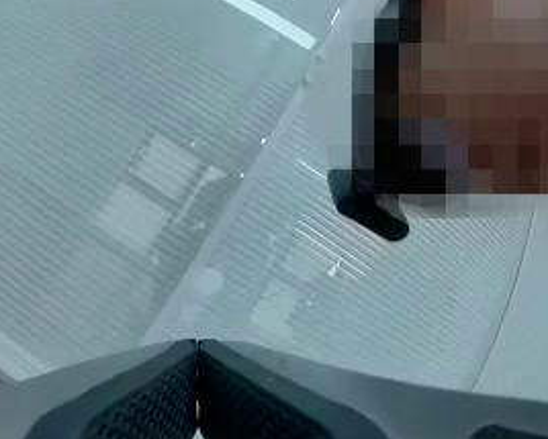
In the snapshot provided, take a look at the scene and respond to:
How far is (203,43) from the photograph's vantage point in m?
0.723

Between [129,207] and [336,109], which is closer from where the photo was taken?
[129,207]

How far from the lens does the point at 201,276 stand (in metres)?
0.707

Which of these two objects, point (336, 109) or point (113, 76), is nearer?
point (113, 76)

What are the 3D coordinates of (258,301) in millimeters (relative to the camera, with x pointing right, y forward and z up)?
(-34, 761, -203)

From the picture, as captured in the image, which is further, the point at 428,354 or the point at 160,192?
the point at 428,354

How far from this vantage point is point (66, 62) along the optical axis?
59.5cm

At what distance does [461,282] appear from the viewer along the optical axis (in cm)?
102.2

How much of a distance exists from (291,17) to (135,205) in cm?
70.4

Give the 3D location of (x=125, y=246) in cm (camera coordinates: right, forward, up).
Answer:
(-33.2, 64.5, -6.5)

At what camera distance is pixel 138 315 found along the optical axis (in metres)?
0.649

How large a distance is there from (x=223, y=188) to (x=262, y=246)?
6.70 inches

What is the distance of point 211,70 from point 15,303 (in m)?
0.759

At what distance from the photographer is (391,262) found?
2.987 ft

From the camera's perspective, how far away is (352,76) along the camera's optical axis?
2.874ft

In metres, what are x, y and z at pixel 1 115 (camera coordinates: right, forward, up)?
(-0.648, 0.532, 0.251)

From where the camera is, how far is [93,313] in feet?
2.008

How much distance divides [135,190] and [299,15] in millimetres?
706

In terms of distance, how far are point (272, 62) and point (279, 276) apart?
1.873 ft

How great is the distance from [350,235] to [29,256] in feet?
2.666

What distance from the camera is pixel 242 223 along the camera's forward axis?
746 millimetres
